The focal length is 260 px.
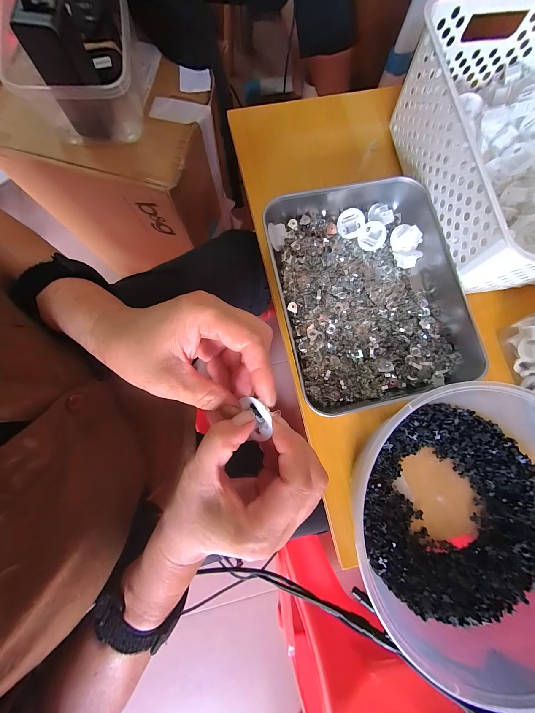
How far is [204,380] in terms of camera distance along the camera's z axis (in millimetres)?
175

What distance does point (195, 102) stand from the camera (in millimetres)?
459

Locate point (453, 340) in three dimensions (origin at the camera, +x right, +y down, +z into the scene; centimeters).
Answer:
(22.0, -1.9, 31.2)

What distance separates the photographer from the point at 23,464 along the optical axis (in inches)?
5.70

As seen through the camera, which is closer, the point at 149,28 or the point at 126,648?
the point at 126,648

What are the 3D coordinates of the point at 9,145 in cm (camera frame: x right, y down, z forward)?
(-41.7, -34.0, 42.6)

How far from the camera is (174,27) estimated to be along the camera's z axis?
45.2 cm

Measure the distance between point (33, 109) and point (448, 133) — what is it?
24.02 inches

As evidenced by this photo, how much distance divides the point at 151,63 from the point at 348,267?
529mm

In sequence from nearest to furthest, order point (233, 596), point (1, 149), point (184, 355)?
point (184, 355) < point (1, 149) < point (233, 596)

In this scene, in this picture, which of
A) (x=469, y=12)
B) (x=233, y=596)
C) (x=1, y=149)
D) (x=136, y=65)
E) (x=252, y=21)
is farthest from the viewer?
(x=252, y=21)

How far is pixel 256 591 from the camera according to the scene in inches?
28.35

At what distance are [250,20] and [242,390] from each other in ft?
5.247

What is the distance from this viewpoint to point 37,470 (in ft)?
0.490

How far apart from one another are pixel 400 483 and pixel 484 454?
3.70 inches

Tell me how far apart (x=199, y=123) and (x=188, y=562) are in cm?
60.4

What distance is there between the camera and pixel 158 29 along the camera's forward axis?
455mm

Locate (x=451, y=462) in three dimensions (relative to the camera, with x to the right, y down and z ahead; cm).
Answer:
(20.6, 11.9, 29.6)

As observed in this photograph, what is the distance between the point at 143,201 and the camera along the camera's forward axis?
17.93 inches

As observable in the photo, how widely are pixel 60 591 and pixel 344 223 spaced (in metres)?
0.412

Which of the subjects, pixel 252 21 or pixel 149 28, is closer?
pixel 149 28

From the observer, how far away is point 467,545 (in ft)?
0.924

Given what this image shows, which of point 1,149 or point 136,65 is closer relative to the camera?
point 1,149
